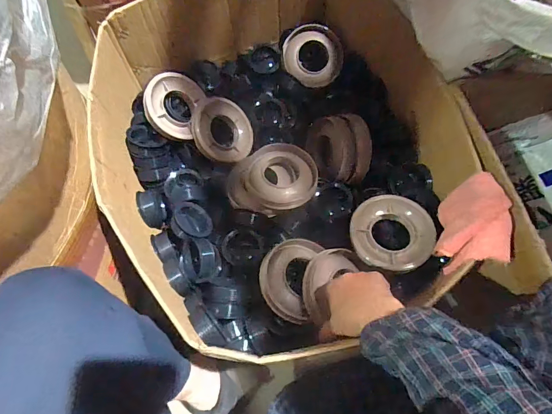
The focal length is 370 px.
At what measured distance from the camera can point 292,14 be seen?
2.629 feet

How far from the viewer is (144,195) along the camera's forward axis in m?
0.65

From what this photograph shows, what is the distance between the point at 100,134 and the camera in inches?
22.24

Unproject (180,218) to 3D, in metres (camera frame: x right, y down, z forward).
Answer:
(-0.162, 0.020, 0.627)

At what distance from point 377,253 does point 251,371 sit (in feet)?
1.26

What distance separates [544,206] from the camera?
0.83 meters

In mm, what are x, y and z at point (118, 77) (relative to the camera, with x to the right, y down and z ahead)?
(-282, -231, 664)

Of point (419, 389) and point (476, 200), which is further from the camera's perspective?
point (476, 200)

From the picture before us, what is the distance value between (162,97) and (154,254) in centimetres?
28.7

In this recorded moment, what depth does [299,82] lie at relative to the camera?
2.578 feet

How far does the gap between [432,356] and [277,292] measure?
243 mm

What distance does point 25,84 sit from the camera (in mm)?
315

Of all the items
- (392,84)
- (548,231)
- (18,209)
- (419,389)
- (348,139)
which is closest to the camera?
(419,389)

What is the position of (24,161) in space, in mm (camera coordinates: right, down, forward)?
(-214, -39, 315)

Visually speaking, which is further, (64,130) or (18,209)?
(64,130)

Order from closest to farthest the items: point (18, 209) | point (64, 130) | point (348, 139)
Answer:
point (18, 209) → point (64, 130) → point (348, 139)

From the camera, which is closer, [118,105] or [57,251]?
[57,251]

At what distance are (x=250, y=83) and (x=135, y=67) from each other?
0.23 meters

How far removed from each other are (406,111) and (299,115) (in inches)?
8.25

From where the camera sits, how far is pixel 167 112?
68.4 centimetres

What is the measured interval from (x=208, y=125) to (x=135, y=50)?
0.20 metres

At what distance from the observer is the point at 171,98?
70.4cm

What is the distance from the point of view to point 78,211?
1.631 ft
